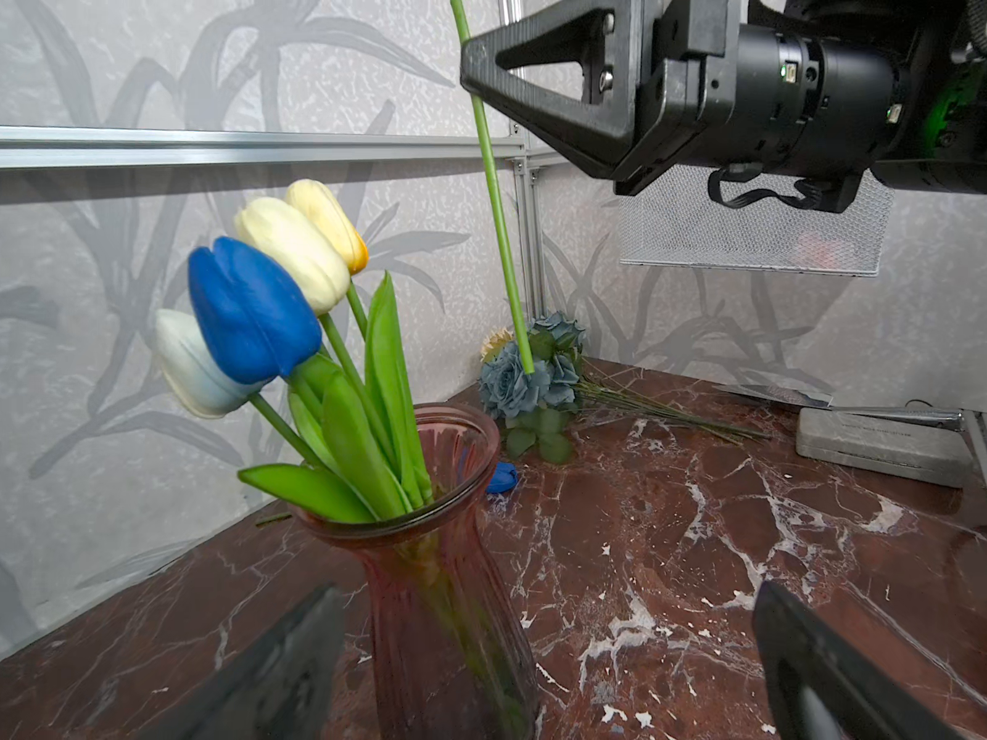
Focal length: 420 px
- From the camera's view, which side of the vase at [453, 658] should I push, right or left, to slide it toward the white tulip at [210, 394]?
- Right
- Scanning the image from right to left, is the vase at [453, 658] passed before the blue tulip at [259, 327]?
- Yes
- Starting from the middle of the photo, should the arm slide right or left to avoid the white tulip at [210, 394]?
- Right
